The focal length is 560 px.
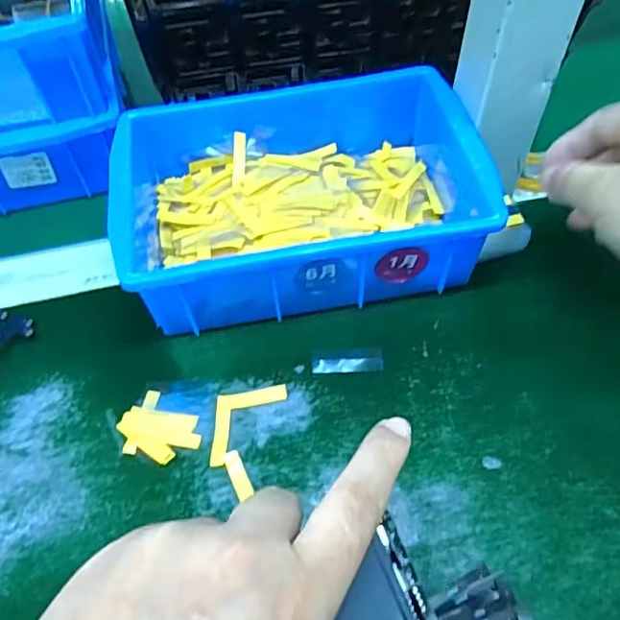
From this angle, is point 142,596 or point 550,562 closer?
point 142,596

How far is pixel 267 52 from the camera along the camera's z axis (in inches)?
14.72

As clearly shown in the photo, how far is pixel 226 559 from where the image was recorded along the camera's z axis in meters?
0.145

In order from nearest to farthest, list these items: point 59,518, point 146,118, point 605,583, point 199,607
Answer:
point 199,607
point 605,583
point 59,518
point 146,118

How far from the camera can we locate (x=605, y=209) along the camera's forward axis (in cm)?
23.9

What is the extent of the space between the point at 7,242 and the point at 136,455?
0.233 meters

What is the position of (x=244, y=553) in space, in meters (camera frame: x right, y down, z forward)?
(-0.017, 0.064, 0.147)

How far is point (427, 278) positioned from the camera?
313 millimetres

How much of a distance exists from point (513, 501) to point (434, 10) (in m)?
0.300

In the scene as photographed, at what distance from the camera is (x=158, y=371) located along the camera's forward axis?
30.7 centimetres

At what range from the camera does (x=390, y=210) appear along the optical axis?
33.9 cm

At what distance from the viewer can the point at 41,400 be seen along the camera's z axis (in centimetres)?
29.8

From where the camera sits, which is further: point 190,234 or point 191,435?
point 190,234

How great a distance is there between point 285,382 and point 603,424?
16.3 centimetres

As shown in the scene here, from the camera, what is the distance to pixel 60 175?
0.373 m

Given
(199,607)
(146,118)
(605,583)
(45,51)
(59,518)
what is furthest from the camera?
(146,118)

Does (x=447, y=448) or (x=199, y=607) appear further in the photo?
(x=447, y=448)

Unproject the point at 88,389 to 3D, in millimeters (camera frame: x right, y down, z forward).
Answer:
(-120, 43, 302)

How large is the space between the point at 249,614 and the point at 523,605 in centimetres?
15.1

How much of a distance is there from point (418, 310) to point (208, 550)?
208 millimetres

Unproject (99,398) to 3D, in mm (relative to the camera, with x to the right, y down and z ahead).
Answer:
(-113, 47, 298)

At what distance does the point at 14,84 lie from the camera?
0.317 m

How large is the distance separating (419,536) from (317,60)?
297mm
